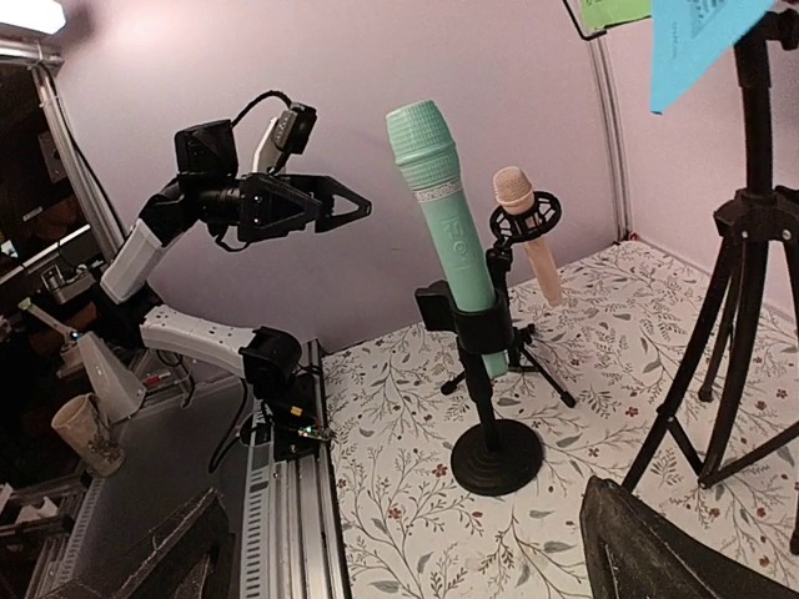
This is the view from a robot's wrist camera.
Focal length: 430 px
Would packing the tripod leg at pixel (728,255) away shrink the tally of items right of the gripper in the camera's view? yes
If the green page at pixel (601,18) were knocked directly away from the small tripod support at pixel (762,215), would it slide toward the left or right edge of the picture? left
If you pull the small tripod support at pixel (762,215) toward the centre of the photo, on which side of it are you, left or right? left
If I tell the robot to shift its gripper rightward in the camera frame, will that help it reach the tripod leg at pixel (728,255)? yes
